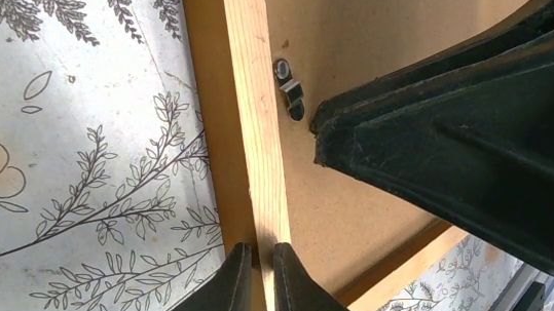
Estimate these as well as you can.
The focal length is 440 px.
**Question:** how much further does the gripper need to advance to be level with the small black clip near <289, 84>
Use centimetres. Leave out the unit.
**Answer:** 4

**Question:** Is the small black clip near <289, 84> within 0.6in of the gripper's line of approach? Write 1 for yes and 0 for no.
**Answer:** 0

